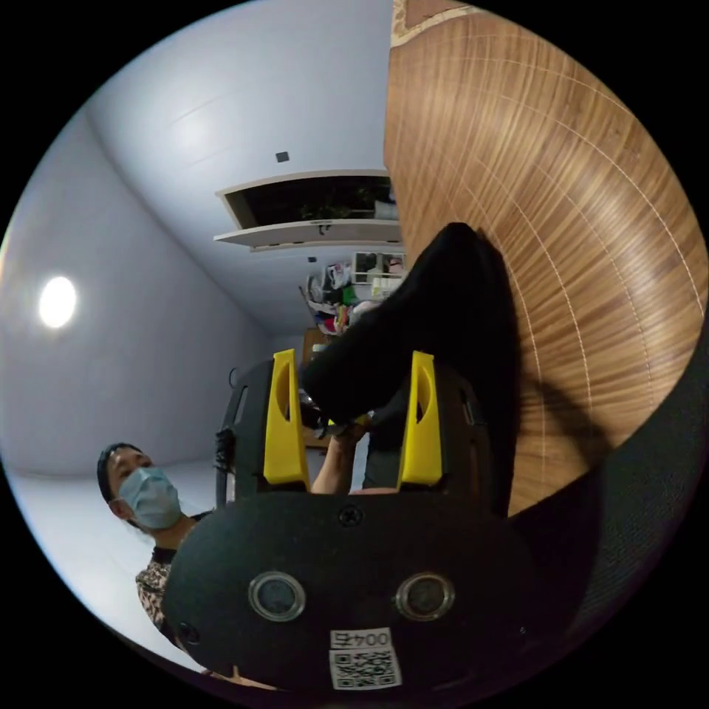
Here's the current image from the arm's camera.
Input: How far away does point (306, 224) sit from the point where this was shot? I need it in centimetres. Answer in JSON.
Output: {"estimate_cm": 165}
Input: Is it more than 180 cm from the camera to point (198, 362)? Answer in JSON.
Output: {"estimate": true}
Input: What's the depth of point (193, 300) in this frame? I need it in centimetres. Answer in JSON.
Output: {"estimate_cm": 280}
